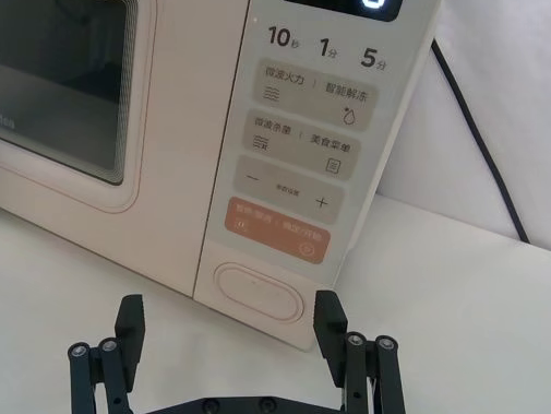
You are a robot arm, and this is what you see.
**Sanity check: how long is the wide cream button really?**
about 5.7 centimetres

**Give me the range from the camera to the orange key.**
about 24.0 centimetres

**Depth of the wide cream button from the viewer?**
about 26.3 centimetres

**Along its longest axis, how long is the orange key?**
about 5.9 centimetres

